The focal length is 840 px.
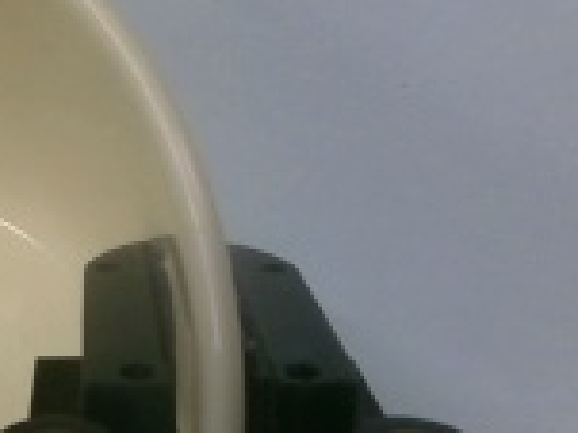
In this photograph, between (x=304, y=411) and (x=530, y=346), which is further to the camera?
(x=530, y=346)

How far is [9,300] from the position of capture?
12.2cm

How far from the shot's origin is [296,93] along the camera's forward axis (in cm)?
14.4

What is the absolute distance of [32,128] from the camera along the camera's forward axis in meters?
0.109

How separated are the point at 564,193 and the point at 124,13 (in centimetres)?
8.0

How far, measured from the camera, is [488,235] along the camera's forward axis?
0.438 feet

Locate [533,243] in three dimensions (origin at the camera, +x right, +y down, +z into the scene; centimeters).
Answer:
(3.5, 0.4, 13.2)

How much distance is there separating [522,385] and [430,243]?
0.079ft

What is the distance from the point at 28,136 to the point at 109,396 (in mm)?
53

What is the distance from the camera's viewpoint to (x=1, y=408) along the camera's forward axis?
117mm

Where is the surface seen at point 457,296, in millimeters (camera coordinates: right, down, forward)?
(24, 12, 131)

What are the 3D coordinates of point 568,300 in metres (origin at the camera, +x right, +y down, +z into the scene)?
(0.039, 0.012, 0.129)

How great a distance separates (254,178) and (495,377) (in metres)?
0.048

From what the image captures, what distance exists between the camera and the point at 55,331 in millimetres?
119

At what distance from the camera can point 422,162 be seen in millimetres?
138

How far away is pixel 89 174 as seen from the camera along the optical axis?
0.106 metres

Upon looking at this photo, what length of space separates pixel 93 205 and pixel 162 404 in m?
0.046

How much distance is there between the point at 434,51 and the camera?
143mm

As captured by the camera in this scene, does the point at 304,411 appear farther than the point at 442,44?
No

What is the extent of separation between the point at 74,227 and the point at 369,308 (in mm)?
47
